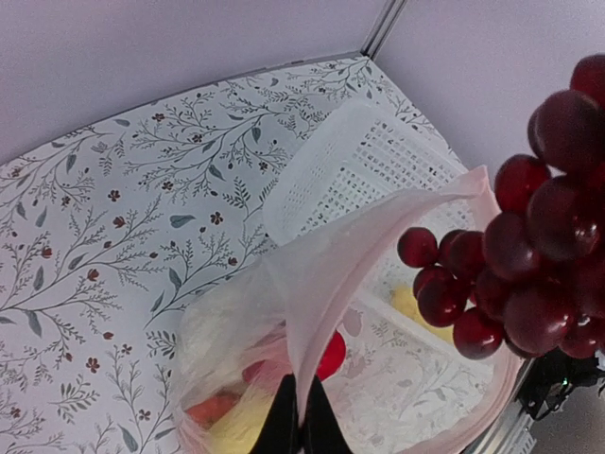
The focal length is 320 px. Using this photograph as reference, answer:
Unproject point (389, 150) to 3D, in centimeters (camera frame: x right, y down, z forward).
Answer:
(13.3, -10.6, 45.5)

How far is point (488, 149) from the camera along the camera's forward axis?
23.36 inches

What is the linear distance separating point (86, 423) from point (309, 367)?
34.0 cm

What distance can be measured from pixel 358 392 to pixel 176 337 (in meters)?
0.228

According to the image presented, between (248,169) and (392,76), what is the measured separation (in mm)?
485

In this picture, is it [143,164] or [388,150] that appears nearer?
[143,164]

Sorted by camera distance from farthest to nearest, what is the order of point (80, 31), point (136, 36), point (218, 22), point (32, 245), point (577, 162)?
1. point (218, 22)
2. point (136, 36)
3. point (32, 245)
4. point (80, 31)
5. point (577, 162)

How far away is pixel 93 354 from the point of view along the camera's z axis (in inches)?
11.31

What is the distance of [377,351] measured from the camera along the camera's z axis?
38.3 centimetres

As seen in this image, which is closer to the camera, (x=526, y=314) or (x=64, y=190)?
(x=526, y=314)

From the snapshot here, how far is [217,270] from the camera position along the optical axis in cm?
37.3

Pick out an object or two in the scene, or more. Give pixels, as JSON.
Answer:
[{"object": "zipper", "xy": [377, 212]}]

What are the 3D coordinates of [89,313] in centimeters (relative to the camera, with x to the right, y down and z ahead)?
(-24.0, 10.3, 30.4)

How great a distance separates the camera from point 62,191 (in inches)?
13.79

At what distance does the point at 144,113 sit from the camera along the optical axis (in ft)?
1.428

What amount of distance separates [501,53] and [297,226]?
511mm

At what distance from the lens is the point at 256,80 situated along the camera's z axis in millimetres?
530

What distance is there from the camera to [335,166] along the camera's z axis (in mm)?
486
